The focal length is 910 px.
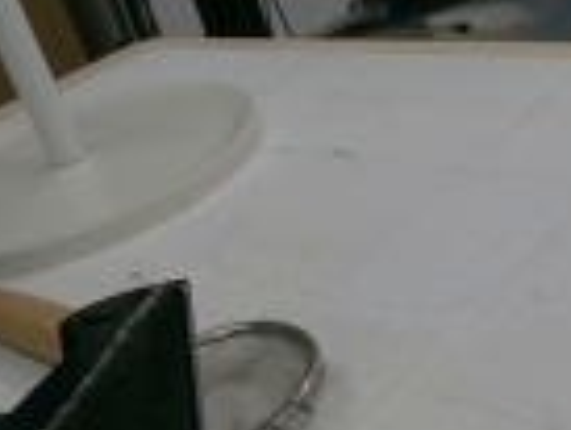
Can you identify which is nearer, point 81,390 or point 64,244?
point 81,390

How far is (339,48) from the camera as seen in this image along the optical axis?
61.6 centimetres

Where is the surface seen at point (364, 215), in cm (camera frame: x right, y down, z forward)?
(3.4, 0.0, 38.8)

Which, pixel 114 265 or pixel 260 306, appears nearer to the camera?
pixel 260 306

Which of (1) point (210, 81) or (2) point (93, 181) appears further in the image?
(1) point (210, 81)

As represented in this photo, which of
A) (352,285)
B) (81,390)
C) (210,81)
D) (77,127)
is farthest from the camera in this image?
(210,81)

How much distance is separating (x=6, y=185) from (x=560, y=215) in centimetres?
30.9

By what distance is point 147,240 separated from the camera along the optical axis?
0.43 meters

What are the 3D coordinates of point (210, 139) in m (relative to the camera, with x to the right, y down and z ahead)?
(-0.037, -0.038, 0.489)

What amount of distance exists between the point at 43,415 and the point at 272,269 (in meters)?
0.29

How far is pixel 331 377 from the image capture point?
0.954ft

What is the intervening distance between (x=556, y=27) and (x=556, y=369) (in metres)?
2.58

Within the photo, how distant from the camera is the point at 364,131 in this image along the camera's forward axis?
47.2cm

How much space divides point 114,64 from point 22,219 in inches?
12.27

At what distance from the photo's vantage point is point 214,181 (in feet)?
1.51

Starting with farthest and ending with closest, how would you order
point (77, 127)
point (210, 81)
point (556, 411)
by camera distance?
point (210, 81) → point (77, 127) → point (556, 411)

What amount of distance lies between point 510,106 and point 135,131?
21.4 cm

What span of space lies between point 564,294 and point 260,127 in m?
0.25

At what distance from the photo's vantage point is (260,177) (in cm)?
46.0

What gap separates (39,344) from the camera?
34.8 centimetres

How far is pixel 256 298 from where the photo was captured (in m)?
0.35

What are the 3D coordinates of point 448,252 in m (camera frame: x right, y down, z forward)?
(0.061, 0.014, 0.338)

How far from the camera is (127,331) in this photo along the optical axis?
0.283 feet
